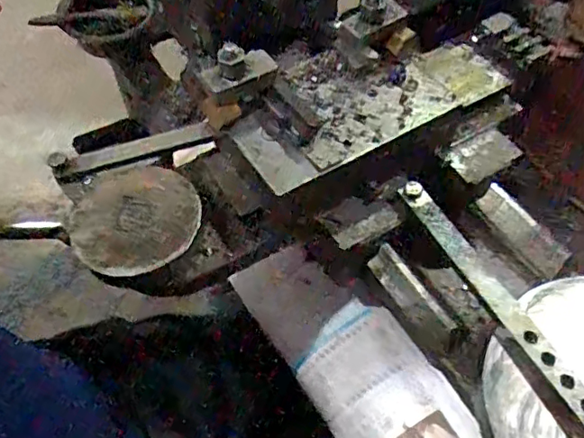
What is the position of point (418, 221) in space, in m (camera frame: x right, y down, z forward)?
(0.101, 0.002, 0.450)

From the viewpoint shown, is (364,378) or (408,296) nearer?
(408,296)

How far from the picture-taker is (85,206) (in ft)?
1.47

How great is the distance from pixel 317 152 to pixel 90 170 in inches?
7.35

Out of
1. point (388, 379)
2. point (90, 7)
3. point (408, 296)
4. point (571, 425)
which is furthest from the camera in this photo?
point (90, 7)

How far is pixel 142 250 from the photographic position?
0.42m

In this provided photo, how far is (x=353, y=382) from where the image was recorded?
51.1 centimetres

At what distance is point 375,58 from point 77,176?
263 millimetres

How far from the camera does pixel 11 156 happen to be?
1796 millimetres

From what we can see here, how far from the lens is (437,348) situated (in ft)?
1.44

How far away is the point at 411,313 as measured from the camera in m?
0.45

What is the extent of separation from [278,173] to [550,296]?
22.1 cm

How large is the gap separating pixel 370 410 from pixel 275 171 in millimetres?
232

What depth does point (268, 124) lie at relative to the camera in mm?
440

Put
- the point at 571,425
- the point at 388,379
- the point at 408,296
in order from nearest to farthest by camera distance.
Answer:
1. the point at 571,425
2. the point at 408,296
3. the point at 388,379

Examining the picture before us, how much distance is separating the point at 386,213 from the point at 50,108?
158.8 centimetres

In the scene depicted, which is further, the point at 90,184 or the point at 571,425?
the point at 90,184

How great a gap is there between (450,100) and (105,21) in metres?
0.54

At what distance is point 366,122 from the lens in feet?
1.49

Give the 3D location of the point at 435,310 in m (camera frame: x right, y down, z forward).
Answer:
(0.110, 0.070, 0.434)

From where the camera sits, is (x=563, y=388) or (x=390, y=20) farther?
(x=390, y=20)

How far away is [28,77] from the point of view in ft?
5.67

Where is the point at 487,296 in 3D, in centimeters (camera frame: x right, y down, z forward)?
(14.2, 5.7, 41.3)
